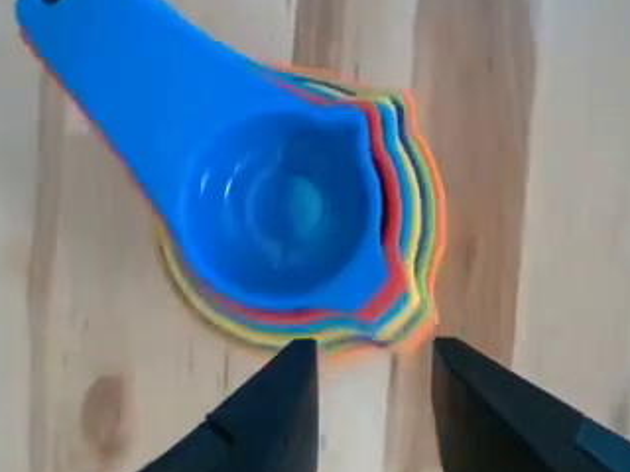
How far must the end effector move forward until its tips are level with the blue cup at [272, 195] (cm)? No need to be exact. Roughly 8 cm ahead of the tips.
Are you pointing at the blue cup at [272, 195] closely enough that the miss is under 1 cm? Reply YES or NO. NO
